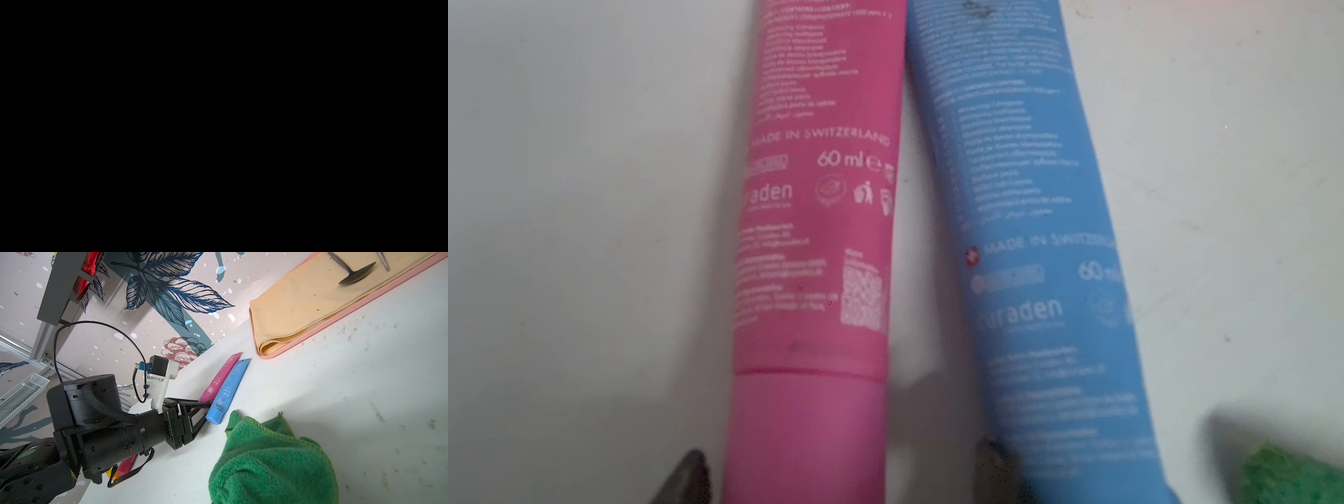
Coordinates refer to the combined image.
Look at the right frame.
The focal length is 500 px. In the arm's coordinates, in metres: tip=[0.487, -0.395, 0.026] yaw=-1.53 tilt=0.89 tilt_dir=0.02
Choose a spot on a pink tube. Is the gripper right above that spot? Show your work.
Pink tube: pixel (819, 183)
Where the gripper would land: (837, 469)
Error right in the picture ≈ -0.004 m
Error up in the picture ≈ 0.050 m
Picture right, in the arm's axes = (cos(yaw), sin(yaw)) = (cos(-1.53), sin(-1.53)) = (0.041, -0.999)
Picture up, in the arm's axes = (-sin(yaw), cos(yaw)) = (0.999, 0.041)
Move = error right · picture right + error up · picture up = -0.004 · (0.041, -0.999) + 0.050 · (0.999, 0.041) = (0.050, 0.006) m
Target = tip + move = (0.487, -0.395) + (0.050, 0.006) = (0.537, -0.389) m
Distance to move = √(0.050² + 0.006²) = 0.050 m
Lined up (within 0.02 m)? 0.050 ≥ 0.02, so no
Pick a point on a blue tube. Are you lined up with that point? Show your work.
Blue tube: pixel (1027, 229)
Where the gripper would land: (837, 469)
Error right in the picture ≈ 0.038 m
Error up in the picture ≈ 0.040 m
Picture right, in the arm's axes = (cos(yaw), sin(yaw)) = (cos(-1.53), sin(-1.53)) = (0.041, -0.999)
Picture up, in the arm's axes = (-sin(yaw), cos(yaw)) = (0.999, 0.041)
Move = error right · picture right + error up · picture up = 0.038 · (0.041, -0.999) + 0.040 · (0.999, 0.041) = (0.042, -0.036) m
Target = tip + move = (0.487, -0.395) + (0.042, -0.036) = (0.529, -0.431) m
Distance to move = √(0.042² + (-0.036)²) = 0.055 m
Lined up (within 0.02 m)? 0.055 ≥ 0.02, so no
